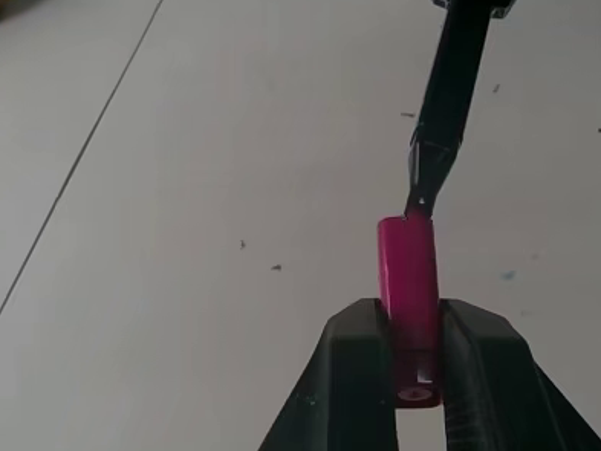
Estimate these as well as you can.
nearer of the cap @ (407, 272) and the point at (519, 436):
The point at (519, 436).
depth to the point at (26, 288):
22.1 centimetres.
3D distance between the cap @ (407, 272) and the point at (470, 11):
5.4 centimetres.
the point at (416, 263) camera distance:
9.7 centimetres.
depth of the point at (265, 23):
28.6 centimetres.
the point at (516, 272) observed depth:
15.6 centimetres.
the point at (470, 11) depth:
11.5 centimetres.
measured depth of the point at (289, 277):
18.1 centimetres.
